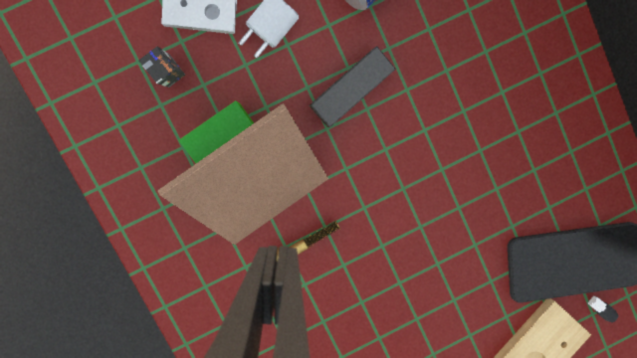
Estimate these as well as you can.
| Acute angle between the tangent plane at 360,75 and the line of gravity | 90 deg |
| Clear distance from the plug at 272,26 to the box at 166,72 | 2.4 in |
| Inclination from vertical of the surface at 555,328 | 90 deg |
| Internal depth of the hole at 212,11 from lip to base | 0.5 in |
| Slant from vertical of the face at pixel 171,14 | 90 deg |
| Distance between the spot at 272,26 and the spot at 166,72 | 4.5 in |
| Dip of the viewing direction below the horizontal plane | 81 deg |
